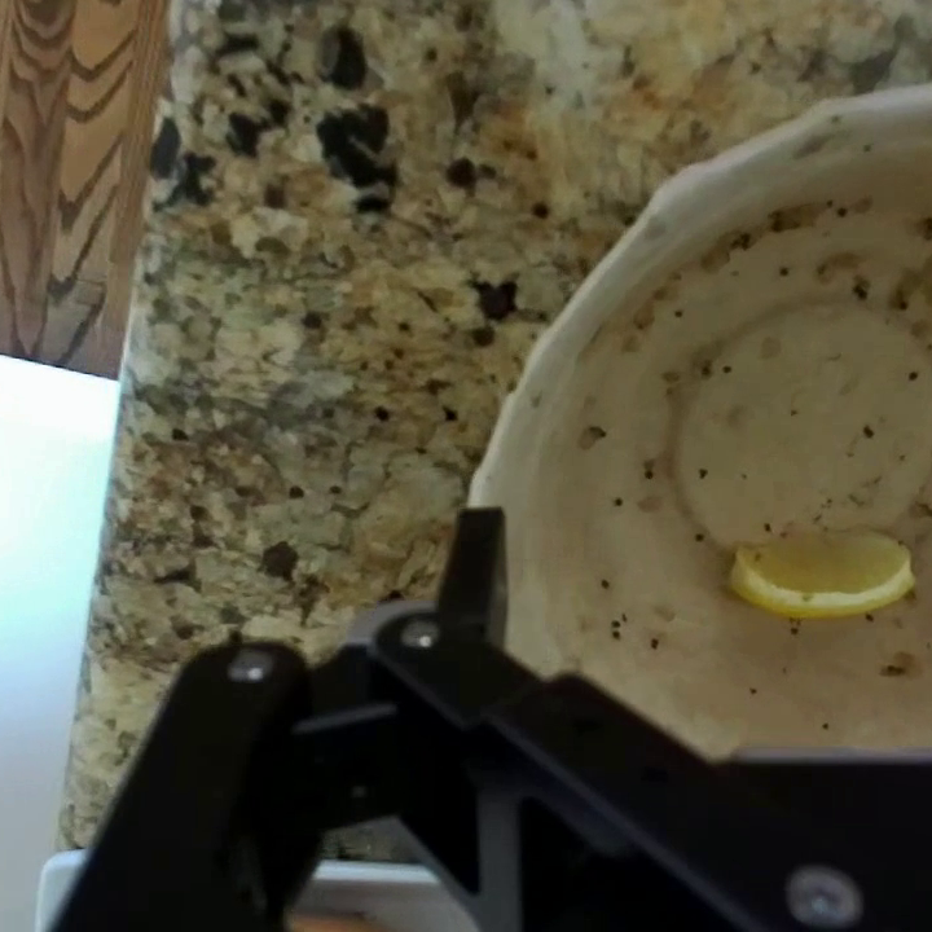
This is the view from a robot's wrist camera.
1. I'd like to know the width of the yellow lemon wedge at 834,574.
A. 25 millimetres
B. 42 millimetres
A
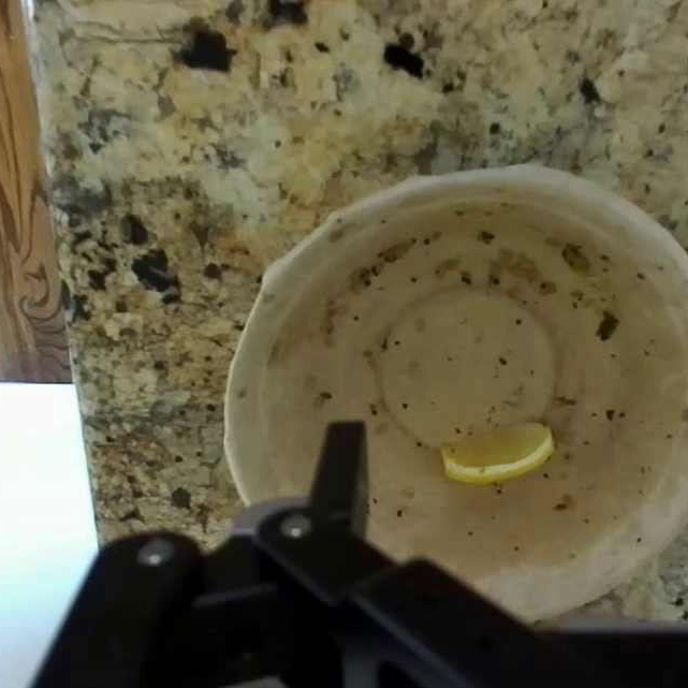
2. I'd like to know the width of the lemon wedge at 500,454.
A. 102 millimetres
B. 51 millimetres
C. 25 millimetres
C
